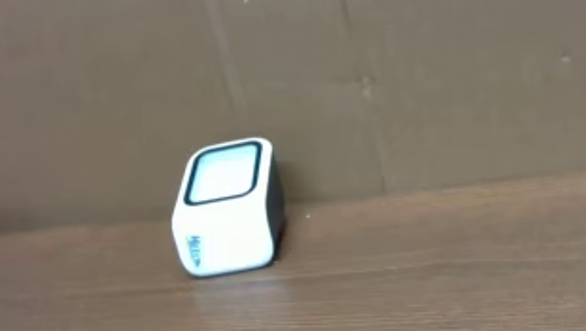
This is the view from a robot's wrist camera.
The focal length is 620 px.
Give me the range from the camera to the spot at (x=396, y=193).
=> approximately 64.5cm
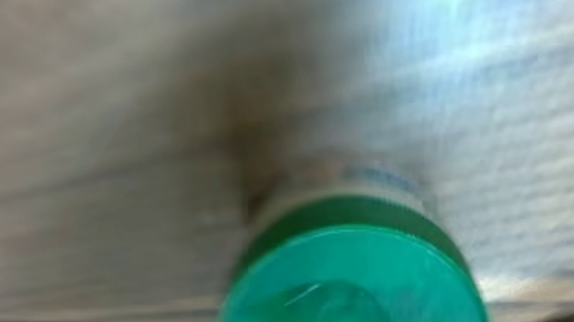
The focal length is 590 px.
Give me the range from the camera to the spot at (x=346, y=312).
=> approximately 13.1cm
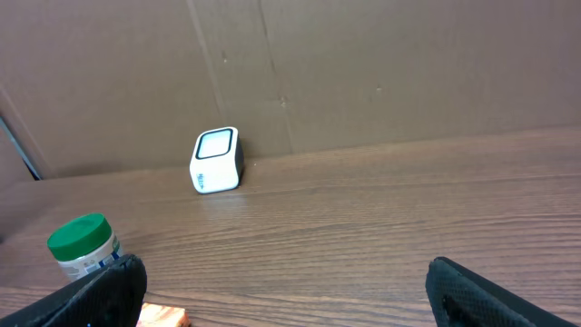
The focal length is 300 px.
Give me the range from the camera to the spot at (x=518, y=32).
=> approximately 47.5cm
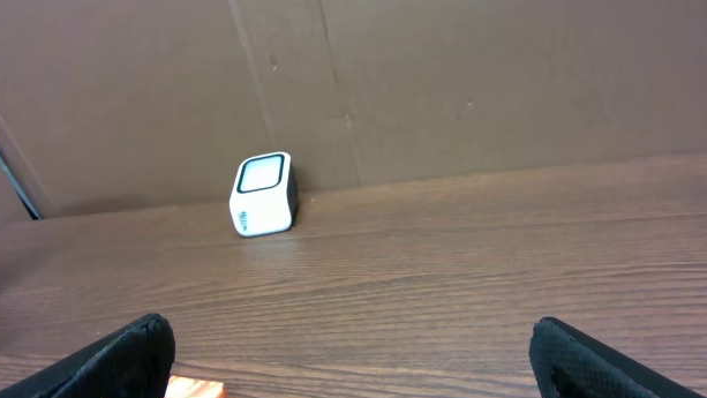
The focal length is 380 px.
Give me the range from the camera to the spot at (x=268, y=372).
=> approximately 32.8cm
